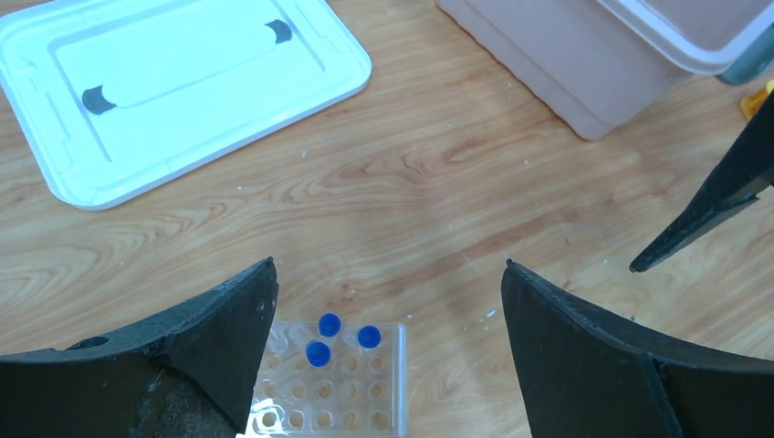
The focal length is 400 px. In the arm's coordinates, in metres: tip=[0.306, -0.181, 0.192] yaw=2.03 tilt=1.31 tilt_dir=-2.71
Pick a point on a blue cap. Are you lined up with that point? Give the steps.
Blue cap: pixel (369, 337)
Where the gripper would land if it went straight down: (364, 335)
Offset right in the picture ≈ 0.000 m
Offset up in the picture ≈ -0.012 m
Picture right, in the arm's axes = (cos(yaw), sin(yaw)) = (cos(2.03), sin(2.03)) = (-0.443, 0.896)
Picture up, in the arm's axes = (-sin(yaw), cos(yaw)) = (-0.896, -0.443)
Move = offset right × picture right + offset up × picture up = 0.000 × (-0.443, 0.896) + (-0.012) × (-0.896, -0.443) = (0.011, 0.005) m
Goal = tip + move = (0.306, -0.181) + (0.011, 0.005) = (0.317, -0.176) m
Length of the move = √(0.011² + 0.005²) = 0.012 m
Lined up (within 0.02 m)? 0.012 < 0.02, so yes
